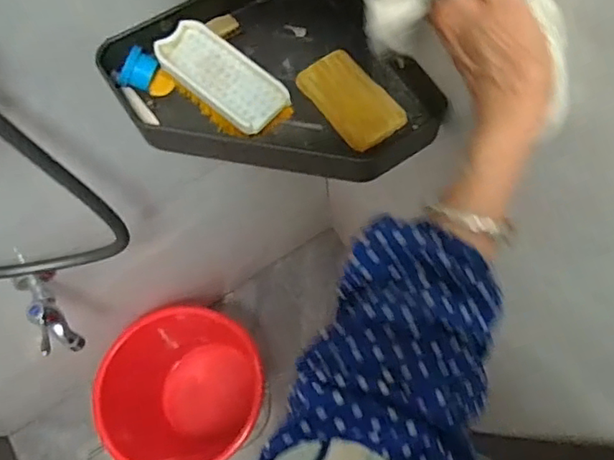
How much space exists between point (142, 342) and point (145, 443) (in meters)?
0.199

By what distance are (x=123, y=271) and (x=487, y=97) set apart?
31.74 inches

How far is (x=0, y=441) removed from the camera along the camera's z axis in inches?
49.00

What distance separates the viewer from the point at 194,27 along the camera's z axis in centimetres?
52.8

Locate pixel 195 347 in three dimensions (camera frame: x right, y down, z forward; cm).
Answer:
(-25.2, 27.0, 128.0)

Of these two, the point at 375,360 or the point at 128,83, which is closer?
the point at 375,360

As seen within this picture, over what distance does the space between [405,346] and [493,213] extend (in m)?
0.092

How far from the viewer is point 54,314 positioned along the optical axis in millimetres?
754

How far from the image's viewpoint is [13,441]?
1261 millimetres

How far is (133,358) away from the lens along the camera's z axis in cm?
113.5

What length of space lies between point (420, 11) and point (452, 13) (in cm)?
2.2

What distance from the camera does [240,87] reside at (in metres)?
0.509

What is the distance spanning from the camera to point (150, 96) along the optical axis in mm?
545

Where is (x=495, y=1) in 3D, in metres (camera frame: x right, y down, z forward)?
(0.107, -0.130, 0.299)

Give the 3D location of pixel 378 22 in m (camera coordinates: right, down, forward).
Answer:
(0.045, -0.130, 0.336)

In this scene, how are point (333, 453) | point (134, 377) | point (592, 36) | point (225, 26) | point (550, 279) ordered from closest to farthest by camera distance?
point (333, 453), point (592, 36), point (550, 279), point (225, 26), point (134, 377)

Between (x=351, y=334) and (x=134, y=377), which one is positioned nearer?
(x=351, y=334)

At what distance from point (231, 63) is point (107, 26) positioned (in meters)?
0.122

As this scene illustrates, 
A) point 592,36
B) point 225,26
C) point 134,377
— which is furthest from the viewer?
point 134,377

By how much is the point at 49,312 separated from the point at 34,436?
661mm

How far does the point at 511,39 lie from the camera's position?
0.294 metres

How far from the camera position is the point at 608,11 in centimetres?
27.5

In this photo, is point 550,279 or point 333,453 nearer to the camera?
point 333,453
